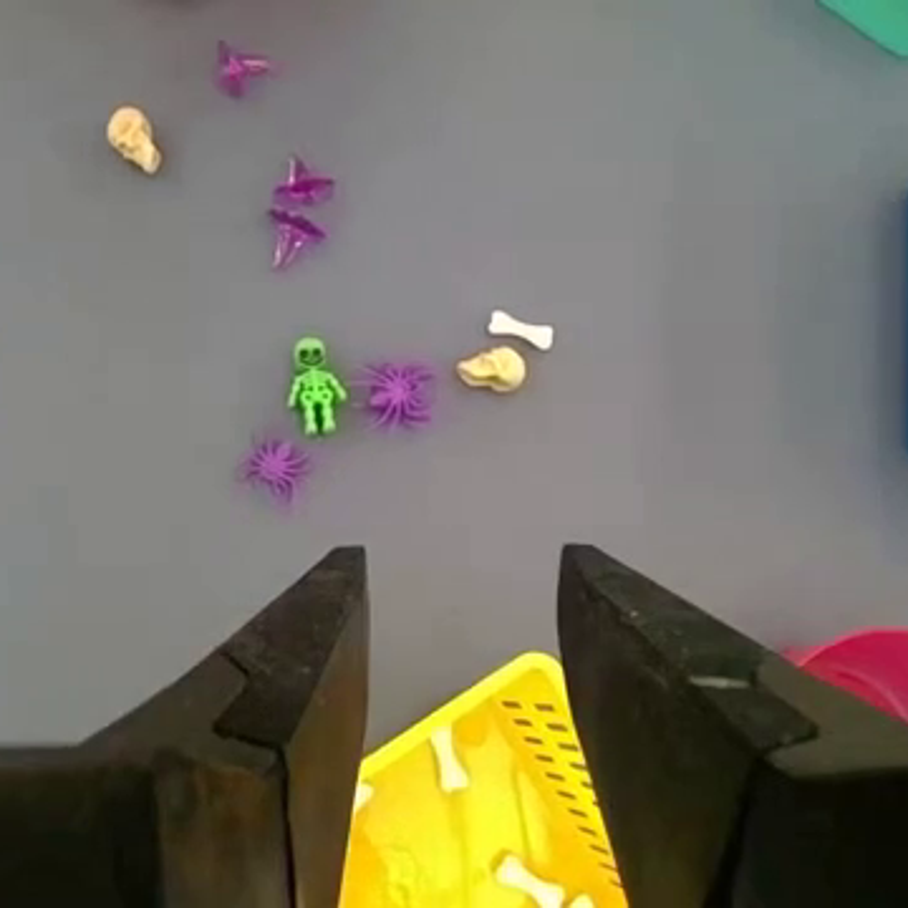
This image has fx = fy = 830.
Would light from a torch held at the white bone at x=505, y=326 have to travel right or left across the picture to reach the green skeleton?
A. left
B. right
A.

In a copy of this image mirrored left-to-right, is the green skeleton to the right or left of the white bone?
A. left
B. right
B.

